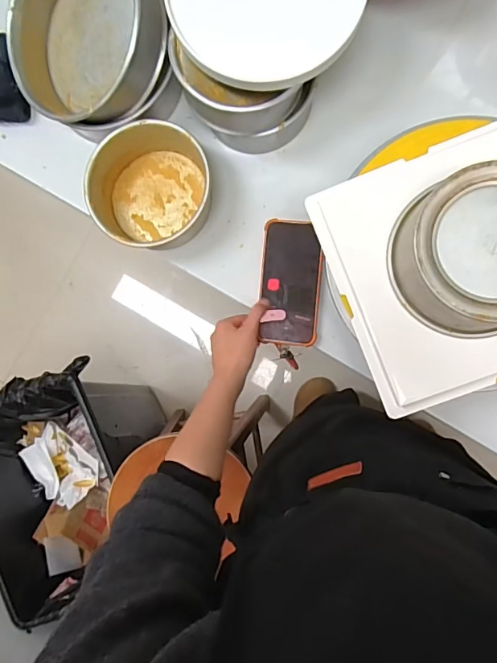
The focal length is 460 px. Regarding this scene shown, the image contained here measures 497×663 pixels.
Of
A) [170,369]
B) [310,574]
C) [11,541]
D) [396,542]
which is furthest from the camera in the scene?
[170,369]

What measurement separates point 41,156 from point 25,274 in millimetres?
977

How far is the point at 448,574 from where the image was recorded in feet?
0.803

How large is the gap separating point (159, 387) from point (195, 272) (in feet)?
3.052

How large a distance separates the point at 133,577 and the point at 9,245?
148.3 centimetres

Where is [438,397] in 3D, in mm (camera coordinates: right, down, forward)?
(198, 68, 479)

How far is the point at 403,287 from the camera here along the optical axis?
466 mm

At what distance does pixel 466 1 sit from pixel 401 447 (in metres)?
0.599

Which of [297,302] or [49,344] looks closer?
[297,302]

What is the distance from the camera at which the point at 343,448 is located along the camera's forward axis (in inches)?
20.19

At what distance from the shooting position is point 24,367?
1.549m

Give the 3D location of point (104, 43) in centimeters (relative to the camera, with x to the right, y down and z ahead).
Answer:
(-18.6, -37.0, 59.3)

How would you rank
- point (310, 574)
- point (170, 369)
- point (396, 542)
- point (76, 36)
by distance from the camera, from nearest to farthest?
point (310, 574) → point (396, 542) → point (76, 36) → point (170, 369)

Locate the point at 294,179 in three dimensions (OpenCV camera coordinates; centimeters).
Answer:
(6.3, -20.8, 63.1)

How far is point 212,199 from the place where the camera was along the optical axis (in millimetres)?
647

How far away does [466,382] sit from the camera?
476mm

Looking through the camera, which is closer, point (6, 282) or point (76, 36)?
point (76, 36)

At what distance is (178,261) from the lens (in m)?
0.643

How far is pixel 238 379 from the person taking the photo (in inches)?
22.01

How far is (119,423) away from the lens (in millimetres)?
1054

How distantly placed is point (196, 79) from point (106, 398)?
2.474ft

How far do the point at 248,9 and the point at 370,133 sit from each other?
0.718ft

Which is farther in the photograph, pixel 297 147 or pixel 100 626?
pixel 297 147
